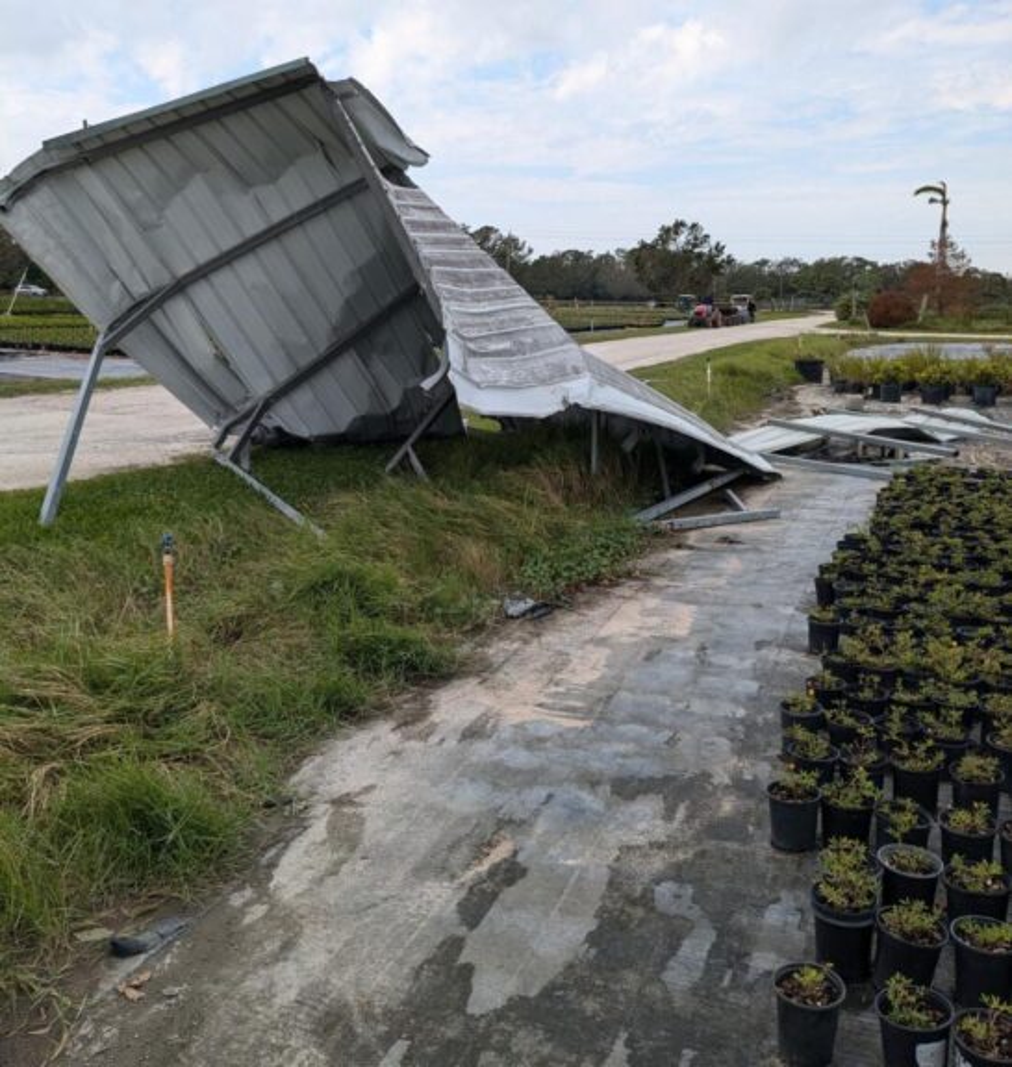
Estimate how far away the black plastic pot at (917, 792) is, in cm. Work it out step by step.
Opposite edges: (893, 790), (939, 790)
True span ≈ 17.5 cm
Span in the image = 939 − 893 = 46 px
Focal length ≈ 1040 px
Depth = focal length × true span / span in the image = 1040 × 17.5 / 46 = 395.7 cm
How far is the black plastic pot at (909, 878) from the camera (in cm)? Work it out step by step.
Opposite edges: (879, 873), (942, 873)
True span ≈ 19.5 cm
Span in the image = 942 − 879 = 63 px
Depth = focal length × true span / span in the image = 1040 × 19.5 / 63 = 321.9 cm
